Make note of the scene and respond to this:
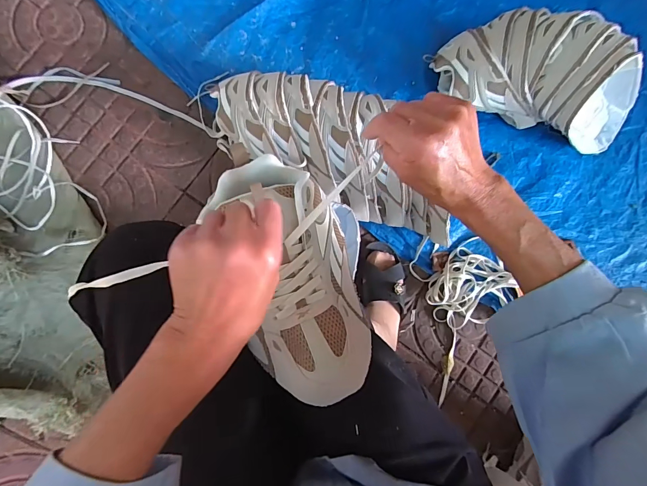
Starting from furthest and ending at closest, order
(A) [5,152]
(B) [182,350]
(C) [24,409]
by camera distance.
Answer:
(A) [5,152] → (C) [24,409] → (B) [182,350]

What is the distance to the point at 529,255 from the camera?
0.872ft

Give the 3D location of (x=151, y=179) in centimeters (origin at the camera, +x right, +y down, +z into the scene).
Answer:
(-33.3, -12.5, 68.7)

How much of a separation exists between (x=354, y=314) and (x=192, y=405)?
17.5cm

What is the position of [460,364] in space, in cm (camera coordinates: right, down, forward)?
(28.3, 25.0, 71.4)

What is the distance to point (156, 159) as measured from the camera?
27.18 inches

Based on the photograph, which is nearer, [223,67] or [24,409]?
[24,409]

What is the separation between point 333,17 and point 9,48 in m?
0.64

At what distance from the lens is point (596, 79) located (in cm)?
55.8

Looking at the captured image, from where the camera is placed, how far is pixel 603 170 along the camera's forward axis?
0.74 m

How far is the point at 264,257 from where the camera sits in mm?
223

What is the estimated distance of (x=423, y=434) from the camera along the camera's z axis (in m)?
0.35

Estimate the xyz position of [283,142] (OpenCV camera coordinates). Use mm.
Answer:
(-67, -168, 586)

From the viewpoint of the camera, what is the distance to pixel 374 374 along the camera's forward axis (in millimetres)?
359

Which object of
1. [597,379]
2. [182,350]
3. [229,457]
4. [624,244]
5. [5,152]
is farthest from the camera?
[624,244]

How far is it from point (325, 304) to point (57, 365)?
1.783 feet

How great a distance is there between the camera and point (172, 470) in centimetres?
25.9

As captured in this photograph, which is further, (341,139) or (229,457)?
(341,139)

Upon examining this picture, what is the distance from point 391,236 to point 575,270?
1.489 ft

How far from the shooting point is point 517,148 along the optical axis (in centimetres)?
73.4

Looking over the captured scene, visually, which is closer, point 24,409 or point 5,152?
point 24,409

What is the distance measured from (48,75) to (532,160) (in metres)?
0.99

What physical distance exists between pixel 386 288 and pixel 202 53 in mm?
585
